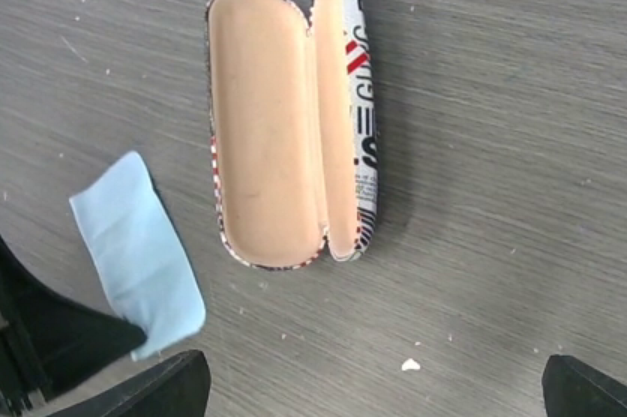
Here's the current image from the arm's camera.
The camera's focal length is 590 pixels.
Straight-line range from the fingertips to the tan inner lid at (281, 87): 233 millimetres.
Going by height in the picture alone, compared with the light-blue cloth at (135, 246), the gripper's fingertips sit lower.
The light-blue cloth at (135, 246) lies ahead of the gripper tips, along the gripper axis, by 204 millimetres.
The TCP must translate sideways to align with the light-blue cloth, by 168 millimetres to the left.
